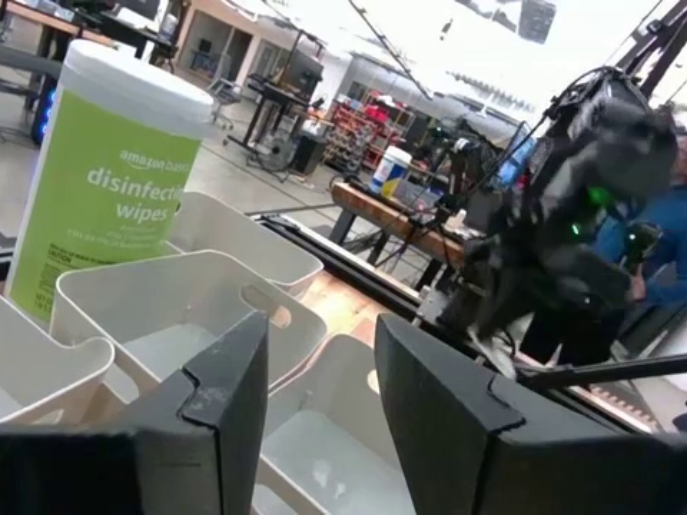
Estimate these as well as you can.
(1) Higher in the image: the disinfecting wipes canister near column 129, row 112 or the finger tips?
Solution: the disinfecting wipes canister near column 129, row 112
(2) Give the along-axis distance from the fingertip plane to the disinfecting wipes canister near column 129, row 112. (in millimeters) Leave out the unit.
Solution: 214
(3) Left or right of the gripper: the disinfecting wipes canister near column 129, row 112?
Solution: left
